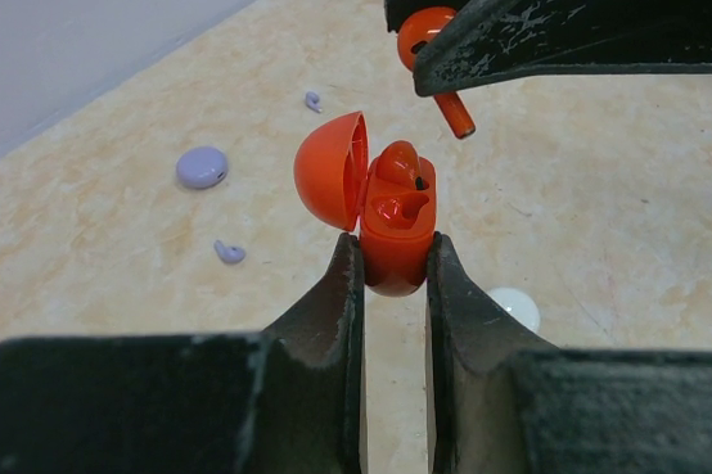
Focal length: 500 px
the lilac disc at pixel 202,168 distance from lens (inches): 19.6
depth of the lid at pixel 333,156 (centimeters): 12.7
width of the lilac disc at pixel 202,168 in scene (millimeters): 50
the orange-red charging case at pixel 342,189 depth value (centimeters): 12.2
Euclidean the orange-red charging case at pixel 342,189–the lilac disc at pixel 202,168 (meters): 0.418
